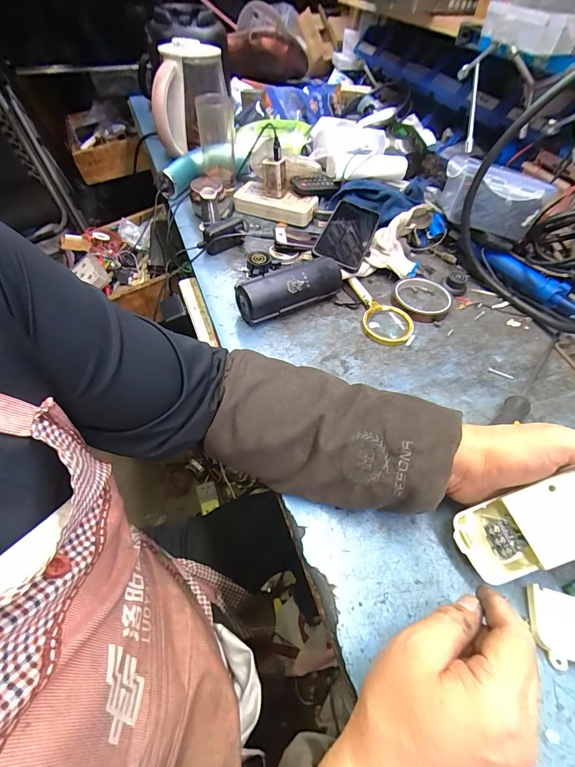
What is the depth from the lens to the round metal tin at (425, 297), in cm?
54.6
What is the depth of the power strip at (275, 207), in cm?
67.0
